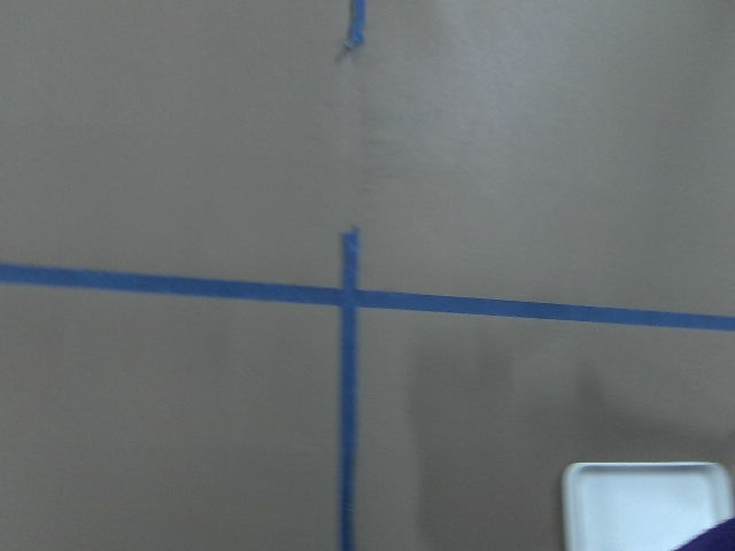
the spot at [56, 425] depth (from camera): 27.6cm
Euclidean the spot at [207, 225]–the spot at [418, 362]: 14.7cm
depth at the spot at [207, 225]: 31.2cm
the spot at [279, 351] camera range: 30.2cm
